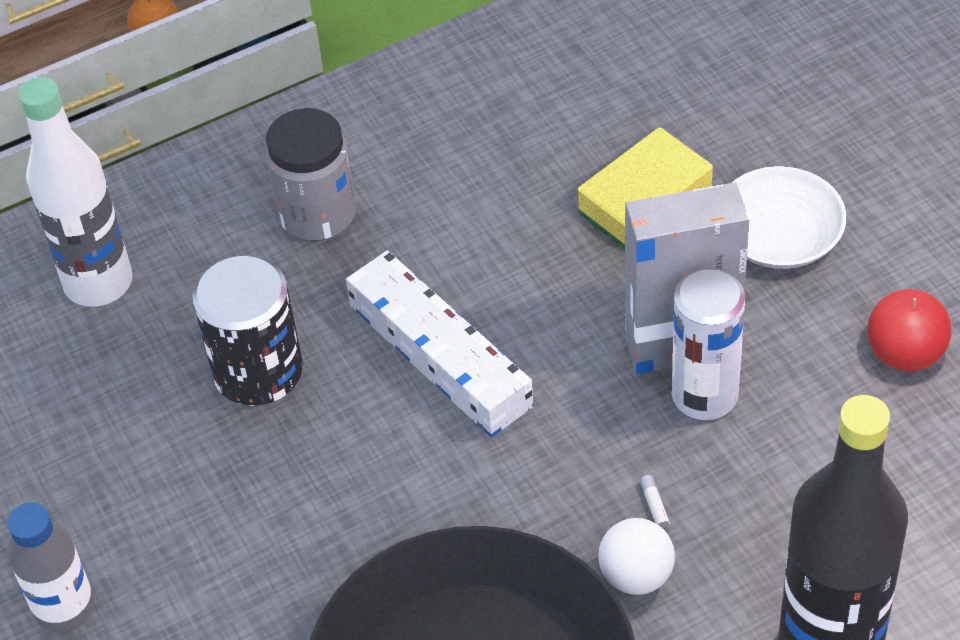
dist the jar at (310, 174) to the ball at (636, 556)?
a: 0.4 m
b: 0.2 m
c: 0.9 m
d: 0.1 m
a
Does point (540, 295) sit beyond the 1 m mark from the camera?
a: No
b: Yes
b
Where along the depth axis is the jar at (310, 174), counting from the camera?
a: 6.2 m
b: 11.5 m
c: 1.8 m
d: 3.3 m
c
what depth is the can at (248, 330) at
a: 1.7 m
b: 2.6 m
a
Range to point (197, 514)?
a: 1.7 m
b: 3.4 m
a
